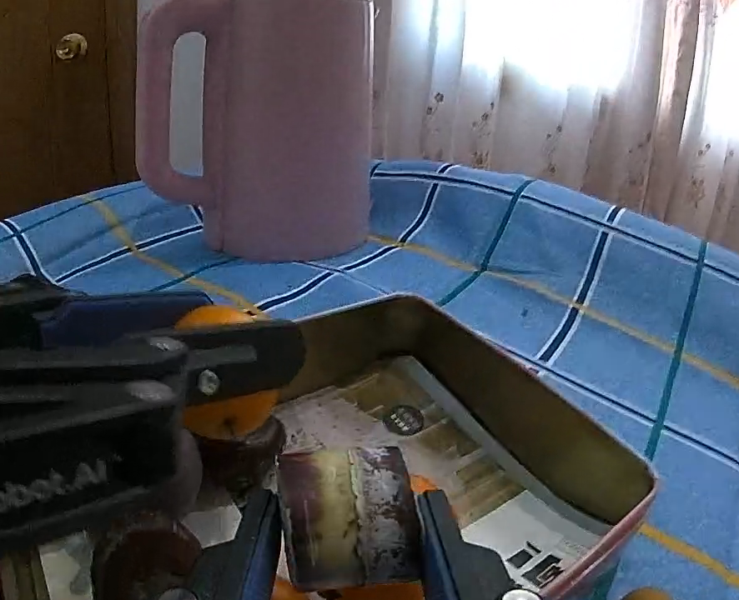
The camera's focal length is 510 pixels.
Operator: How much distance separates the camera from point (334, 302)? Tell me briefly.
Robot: Roughly 32.3 cm.
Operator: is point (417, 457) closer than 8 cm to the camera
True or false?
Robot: False.
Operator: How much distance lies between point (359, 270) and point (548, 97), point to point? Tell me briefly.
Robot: ~97.2 cm
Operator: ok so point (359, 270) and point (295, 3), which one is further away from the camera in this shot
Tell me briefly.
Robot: Point (359, 270) is further.
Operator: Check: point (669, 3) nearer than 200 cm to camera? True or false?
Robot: True.
